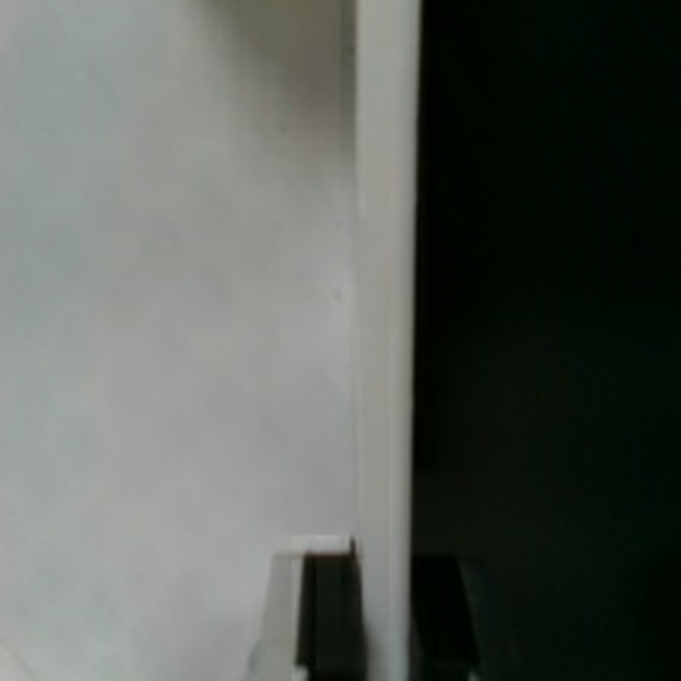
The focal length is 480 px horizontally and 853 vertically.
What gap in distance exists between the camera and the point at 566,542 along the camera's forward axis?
111 mm
